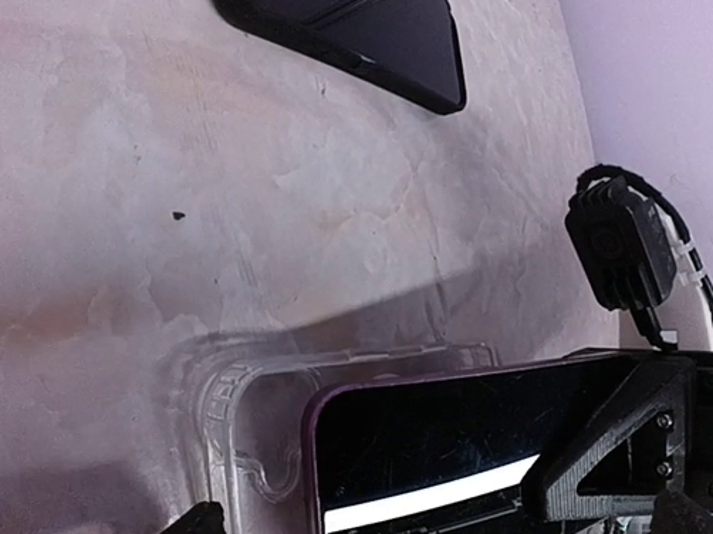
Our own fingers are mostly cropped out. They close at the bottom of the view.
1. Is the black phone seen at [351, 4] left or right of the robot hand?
Left for the black phone seen at [351, 4].
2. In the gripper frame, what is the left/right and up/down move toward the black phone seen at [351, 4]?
Go 0.031 meters left and 0.107 meters up.
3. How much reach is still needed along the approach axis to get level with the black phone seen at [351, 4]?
The black phone seen at [351, 4]: 0.130 meters.
